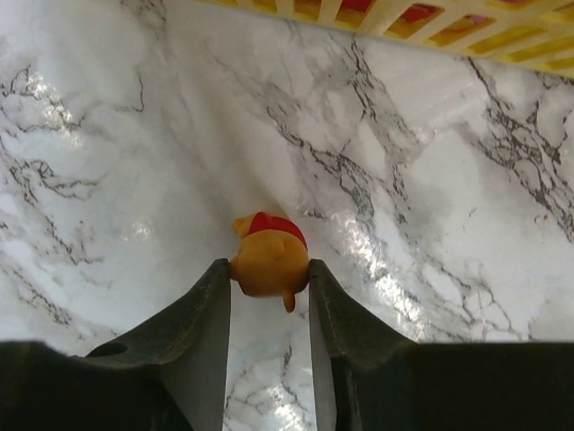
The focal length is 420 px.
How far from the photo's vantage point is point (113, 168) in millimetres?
172

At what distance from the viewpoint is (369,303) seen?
183 millimetres

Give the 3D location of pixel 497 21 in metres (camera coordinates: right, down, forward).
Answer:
(0.059, -0.054, 0.115)

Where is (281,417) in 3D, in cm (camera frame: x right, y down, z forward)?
(-0.2, 9.1, 18.8)

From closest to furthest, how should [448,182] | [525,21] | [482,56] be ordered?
[525,21] < [482,56] < [448,182]

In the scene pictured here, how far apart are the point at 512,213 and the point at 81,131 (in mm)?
185

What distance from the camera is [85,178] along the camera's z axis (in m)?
0.172

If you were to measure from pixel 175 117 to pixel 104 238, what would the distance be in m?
0.059

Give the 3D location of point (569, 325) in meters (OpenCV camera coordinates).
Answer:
(0.128, 0.050, 0.187)

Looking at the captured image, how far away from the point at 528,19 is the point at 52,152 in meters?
0.173

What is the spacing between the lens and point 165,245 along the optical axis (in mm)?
177

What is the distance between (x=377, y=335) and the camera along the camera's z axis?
8.2 cm

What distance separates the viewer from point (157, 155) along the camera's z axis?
172mm

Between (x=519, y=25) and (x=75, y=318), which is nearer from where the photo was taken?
(x=519, y=25)

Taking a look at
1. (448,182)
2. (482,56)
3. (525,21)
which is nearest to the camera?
(525,21)

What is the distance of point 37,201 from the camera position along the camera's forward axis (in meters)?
0.173

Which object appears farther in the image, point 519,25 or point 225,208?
point 225,208

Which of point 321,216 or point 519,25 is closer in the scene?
point 519,25

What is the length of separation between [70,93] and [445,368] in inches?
7.05

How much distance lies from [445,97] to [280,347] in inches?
5.02

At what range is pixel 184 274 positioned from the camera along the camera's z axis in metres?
0.179

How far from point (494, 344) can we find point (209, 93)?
0.156 meters

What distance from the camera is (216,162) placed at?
173 mm
